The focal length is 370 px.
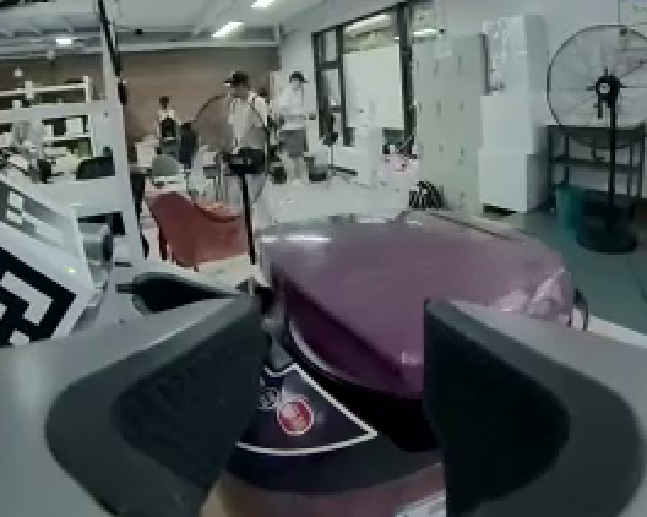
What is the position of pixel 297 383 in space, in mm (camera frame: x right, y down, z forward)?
(-16, 79, 245)

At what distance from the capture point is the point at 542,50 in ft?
8.180

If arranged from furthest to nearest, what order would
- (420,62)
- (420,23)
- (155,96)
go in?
(155,96)
(420,23)
(420,62)

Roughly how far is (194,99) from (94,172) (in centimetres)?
365.3

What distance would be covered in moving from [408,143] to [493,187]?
1839mm

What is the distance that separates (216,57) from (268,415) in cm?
579.0

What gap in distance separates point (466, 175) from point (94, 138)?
5487mm

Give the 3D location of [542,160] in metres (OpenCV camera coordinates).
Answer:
(1.844, -0.718, 2.759)

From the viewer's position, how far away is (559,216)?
8.436 ft

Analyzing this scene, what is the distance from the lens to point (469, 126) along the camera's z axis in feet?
10.242

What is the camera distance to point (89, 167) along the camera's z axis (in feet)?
6.687

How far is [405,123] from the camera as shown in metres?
4.497

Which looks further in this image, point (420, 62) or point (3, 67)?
point (3, 67)

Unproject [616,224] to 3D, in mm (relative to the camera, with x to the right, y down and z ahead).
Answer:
(2067, -101, 2262)

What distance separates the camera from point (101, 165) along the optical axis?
2067mm

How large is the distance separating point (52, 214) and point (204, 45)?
5.715 meters

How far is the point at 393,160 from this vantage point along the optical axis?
447.4 centimetres

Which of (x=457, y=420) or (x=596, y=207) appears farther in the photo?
(x=596, y=207)

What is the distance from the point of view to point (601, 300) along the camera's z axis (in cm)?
171.6

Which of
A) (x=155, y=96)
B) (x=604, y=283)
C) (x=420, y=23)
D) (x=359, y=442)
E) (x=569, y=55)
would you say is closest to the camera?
(x=359, y=442)

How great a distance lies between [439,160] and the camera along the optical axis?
11.794 ft

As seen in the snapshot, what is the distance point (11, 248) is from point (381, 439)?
208 millimetres

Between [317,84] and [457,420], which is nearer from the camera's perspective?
[457,420]
